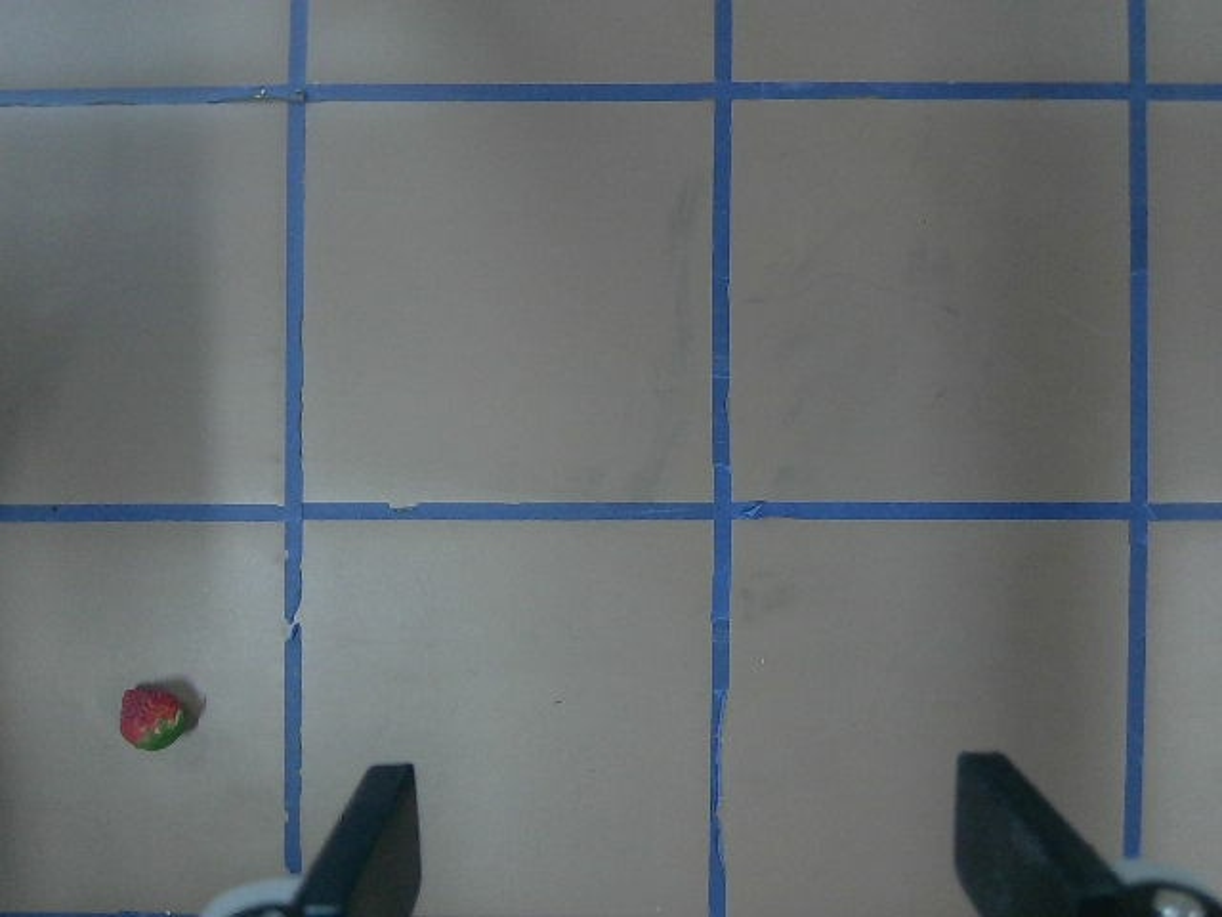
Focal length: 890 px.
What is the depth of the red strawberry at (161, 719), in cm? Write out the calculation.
True size ≈ 3.4 cm
Opposite edges: (121, 719), (186, 719)
Size in pixels = 186 − 121 = 65 px
Depth = focal length × true size ÷ size in pixels = 890 × 3.4 ÷ 65 = 46.6 cm
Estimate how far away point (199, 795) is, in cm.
50.5
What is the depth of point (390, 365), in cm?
50.2
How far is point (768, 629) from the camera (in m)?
0.503
